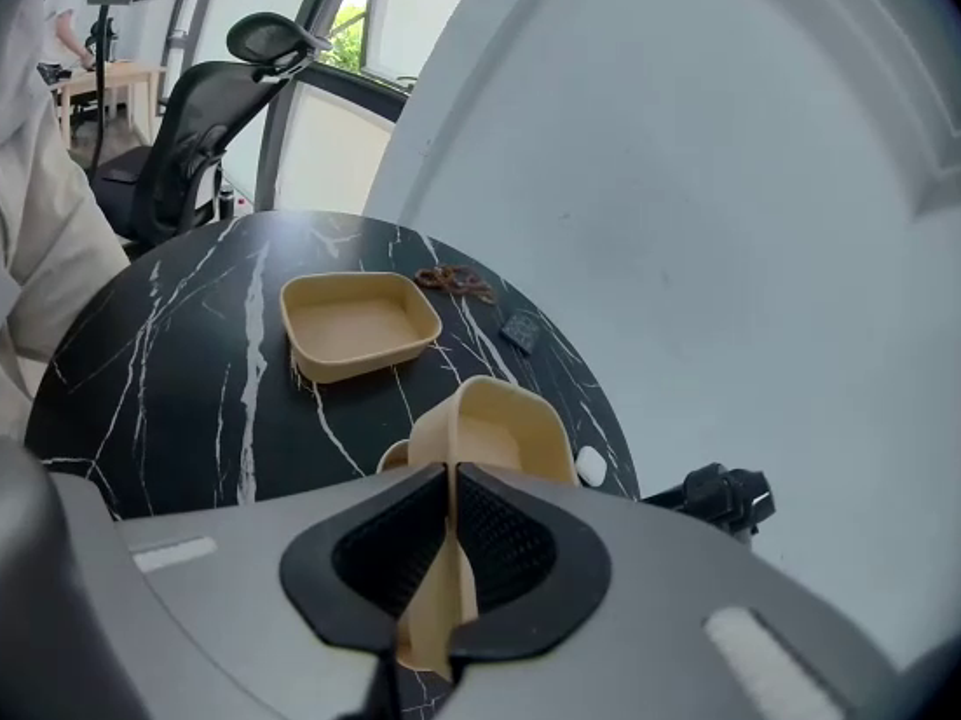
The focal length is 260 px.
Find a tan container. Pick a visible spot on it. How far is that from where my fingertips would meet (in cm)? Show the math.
Where the fingertips would meet: at (434, 460), depth ≈ 10.7 cm
Tan container: at (349, 325), depth ≈ 29.4 cm
Ahead = object depth - fingertip depth = 29.4 - 10.7 = 18.7 cm
Right of the fingertips ≈ -11.0 cm
Down from the fingertips ≈ -6.7 cm
Total distance = sqrt(ahead^2 + right^2 + down^2) = sqrt(18.7^2 + (-11.0)^2 + (-6.7)^2) = 22.7 cm
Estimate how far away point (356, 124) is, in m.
0.808
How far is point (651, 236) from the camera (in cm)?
40.6
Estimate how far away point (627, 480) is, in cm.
34.9
